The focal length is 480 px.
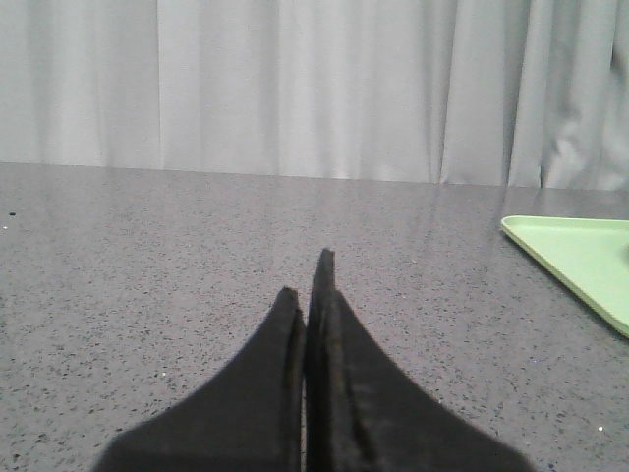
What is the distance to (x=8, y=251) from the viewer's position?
429mm

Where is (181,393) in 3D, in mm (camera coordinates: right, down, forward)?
(-71, 95, 257)

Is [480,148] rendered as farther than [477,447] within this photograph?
Yes

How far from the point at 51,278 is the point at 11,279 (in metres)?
0.029

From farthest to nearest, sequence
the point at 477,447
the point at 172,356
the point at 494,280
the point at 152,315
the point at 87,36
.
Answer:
the point at 87,36 > the point at 494,280 > the point at 152,315 > the point at 172,356 > the point at 477,447

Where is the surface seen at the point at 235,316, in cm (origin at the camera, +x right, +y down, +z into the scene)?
(-5.6, 7.1, 33.8)

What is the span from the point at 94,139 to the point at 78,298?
0.462 m

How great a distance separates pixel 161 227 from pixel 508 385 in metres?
0.364

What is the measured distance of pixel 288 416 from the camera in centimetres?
7.1

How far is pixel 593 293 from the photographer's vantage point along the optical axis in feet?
1.320

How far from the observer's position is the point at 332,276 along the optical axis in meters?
0.123

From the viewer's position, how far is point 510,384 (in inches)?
11.05

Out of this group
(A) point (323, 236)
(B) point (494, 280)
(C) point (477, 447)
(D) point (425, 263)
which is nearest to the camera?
(C) point (477, 447)

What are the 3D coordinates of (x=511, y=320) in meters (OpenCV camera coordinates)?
(0.143, 0.077, 0.354)

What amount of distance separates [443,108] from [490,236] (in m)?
0.287

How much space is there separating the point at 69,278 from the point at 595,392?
0.372m

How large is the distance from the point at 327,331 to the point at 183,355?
0.723ft

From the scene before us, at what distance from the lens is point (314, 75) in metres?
0.727

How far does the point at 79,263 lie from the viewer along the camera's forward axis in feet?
1.349

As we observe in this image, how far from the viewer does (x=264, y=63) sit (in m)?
0.718

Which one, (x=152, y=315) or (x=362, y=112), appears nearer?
(x=152, y=315)

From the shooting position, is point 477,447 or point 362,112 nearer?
point 477,447

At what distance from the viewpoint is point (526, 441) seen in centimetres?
23.8
